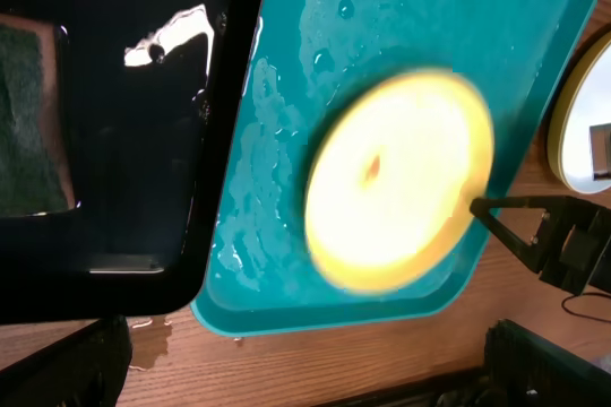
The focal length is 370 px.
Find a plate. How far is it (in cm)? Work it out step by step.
Pixel: (398, 180)
Edges: (347, 289), (445, 73)
Apparent span = sqrt((445 - 347)^2 + (289 - 73)^2) = 237 px
True span: about 19.4 cm
Distance from the camera = focal length * true span / apparent span = 370 * 19.4 / 237 = 30.3 cm
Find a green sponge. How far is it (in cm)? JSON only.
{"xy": [2, 124], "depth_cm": 16.7}
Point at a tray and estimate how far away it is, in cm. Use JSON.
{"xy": [275, 170], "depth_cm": 26.0}
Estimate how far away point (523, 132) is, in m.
0.355
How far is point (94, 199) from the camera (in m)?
0.215
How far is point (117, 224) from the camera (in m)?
0.226
